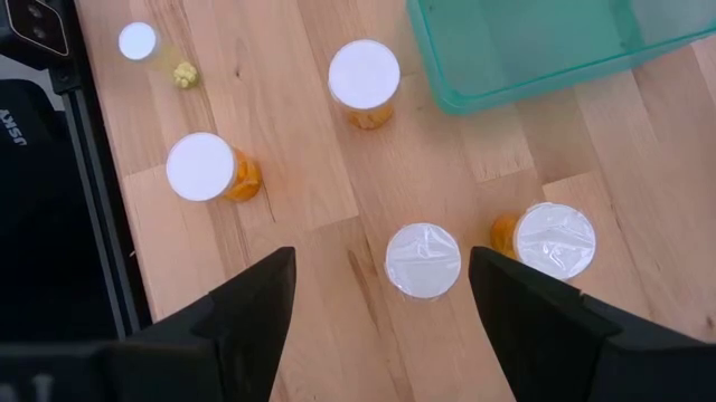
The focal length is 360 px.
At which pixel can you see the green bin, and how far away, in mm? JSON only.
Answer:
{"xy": [526, 45], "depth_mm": 282}

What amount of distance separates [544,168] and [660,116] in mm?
96

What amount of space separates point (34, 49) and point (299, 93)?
0.653 feet

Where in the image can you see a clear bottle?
(423,261)

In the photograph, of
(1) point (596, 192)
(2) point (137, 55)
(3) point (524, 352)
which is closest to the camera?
(3) point (524, 352)

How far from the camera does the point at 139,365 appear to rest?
39mm

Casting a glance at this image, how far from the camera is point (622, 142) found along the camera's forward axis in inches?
10.68

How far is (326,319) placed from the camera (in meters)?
0.279

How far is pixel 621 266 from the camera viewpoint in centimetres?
26.5

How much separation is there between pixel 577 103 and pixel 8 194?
1.566 ft

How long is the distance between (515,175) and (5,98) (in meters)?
0.436

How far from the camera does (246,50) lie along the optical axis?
300mm

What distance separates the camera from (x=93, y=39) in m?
0.311

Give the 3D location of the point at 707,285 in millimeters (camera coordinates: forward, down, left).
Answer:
(260, 61, -255)

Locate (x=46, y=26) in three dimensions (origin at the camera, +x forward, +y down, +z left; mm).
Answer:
(280, -138, 244)

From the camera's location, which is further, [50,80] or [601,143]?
[50,80]

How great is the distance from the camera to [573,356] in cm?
6.5

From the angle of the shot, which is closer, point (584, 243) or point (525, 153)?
point (584, 243)

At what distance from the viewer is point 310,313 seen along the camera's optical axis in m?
0.280
